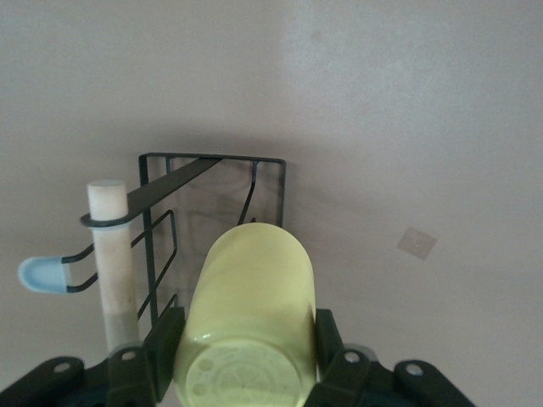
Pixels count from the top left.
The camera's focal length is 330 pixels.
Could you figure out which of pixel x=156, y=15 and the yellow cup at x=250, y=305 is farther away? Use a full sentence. Of pixel x=156, y=15 and the yellow cup at x=250, y=305, the one with the larger depth is pixel x=156, y=15.
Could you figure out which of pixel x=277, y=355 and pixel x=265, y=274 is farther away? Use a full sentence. Of pixel x=277, y=355 and pixel x=265, y=274, the one with the larger depth is pixel x=265, y=274.
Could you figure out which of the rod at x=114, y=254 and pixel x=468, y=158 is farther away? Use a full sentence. Of the rod at x=114, y=254 and pixel x=468, y=158, the one with the larger depth is pixel x=468, y=158.
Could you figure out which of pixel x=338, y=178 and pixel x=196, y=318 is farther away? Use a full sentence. Of pixel x=338, y=178 and pixel x=196, y=318, the one with the larger depth is pixel x=338, y=178.
